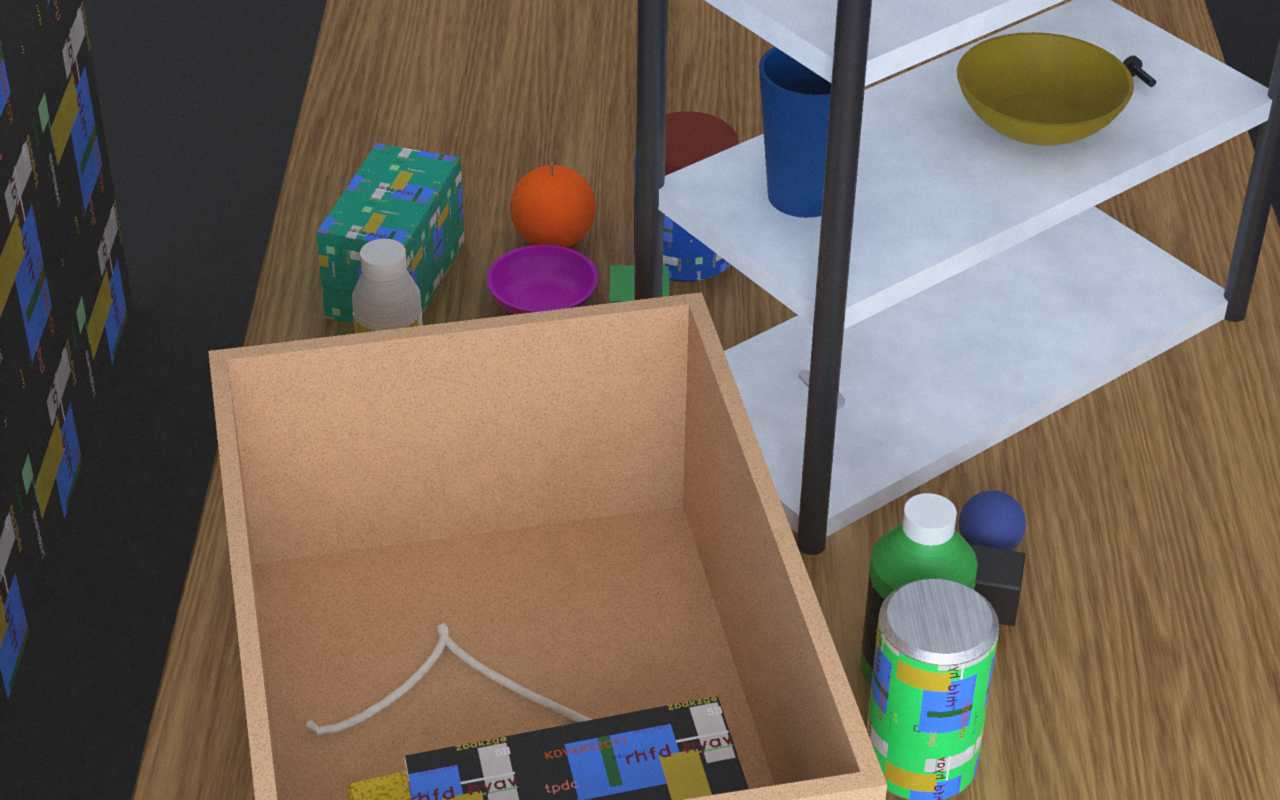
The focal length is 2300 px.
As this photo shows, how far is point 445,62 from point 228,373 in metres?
0.649

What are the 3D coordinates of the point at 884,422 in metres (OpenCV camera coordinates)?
(0.166, 0.015, 1.556)

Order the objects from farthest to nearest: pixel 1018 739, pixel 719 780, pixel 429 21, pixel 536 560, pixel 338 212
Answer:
pixel 429 21 > pixel 338 212 > pixel 536 560 > pixel 1018 739 > pixel 719 780

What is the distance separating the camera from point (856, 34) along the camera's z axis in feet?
4.040

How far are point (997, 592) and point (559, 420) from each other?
29.2 cm

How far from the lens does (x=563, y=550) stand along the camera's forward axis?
1476mm

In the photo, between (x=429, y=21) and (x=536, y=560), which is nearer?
(x=536, y=560)

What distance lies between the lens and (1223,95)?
1557 mm

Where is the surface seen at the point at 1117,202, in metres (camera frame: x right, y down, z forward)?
(0.371, -0.153, 1.785)

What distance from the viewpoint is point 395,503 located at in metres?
1.456

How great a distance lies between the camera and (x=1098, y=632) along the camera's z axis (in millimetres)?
1429

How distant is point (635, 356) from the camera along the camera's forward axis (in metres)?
1.420

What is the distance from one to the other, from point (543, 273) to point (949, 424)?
33.3 centimetres

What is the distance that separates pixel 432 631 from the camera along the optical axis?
4.657 ft

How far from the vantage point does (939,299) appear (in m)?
1.662

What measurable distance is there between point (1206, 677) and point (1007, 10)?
42.3cm

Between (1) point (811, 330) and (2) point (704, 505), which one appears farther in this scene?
(1) point (811, 330)
